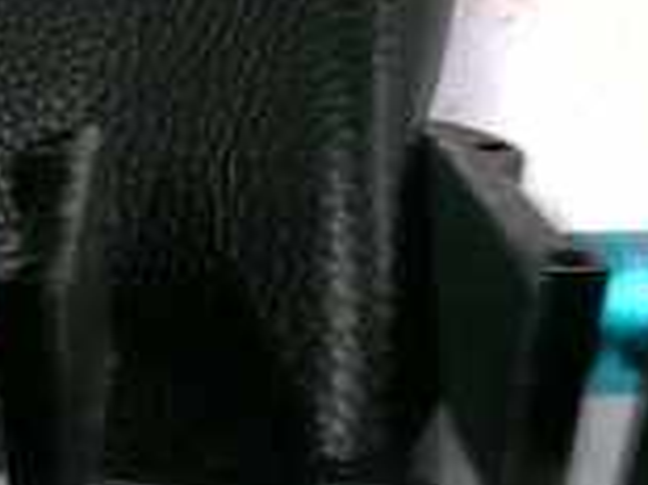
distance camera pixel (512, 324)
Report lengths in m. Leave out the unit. 0.077
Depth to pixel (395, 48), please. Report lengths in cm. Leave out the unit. 9.8
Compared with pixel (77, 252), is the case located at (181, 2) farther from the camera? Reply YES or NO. YES
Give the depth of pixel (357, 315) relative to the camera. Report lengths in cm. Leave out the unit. 8.8
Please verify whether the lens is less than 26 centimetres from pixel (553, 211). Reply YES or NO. YES
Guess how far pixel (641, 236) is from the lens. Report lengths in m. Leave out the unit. 0.087
